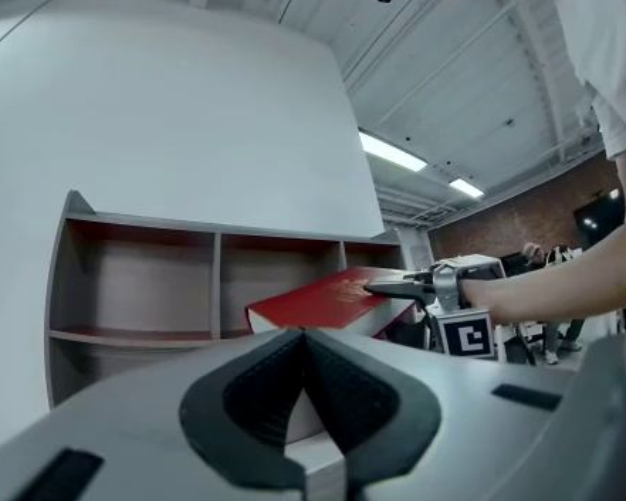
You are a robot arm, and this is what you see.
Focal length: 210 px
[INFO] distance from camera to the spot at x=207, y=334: 16.0 inches
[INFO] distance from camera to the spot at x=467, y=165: 120.2 inches
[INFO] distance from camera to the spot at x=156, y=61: 20.1 inches
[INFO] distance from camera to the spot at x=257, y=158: 25.3 inches
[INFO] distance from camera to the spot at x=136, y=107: 18.0 inches
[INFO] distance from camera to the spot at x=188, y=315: 17.2 inches
